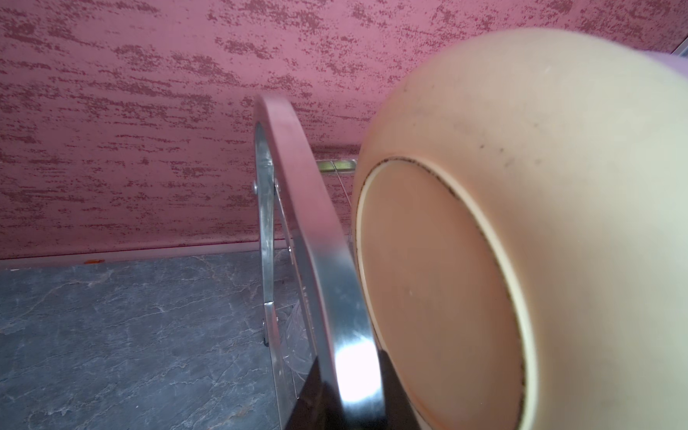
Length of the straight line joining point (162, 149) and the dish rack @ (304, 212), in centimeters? 38.2 cm
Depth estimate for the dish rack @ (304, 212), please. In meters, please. 0.077 m
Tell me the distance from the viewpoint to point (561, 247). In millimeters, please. 60 mm
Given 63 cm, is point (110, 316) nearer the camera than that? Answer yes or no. yes
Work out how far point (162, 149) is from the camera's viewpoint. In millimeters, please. 366 mm
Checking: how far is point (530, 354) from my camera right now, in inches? 2.7 in
